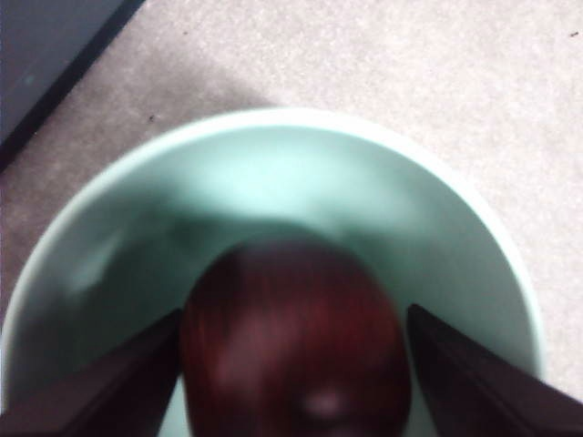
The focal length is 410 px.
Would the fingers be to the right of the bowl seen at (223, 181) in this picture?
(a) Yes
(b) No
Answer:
a
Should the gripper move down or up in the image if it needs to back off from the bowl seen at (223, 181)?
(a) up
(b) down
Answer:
b
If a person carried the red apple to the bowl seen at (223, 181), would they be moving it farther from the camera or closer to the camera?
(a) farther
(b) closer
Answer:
a
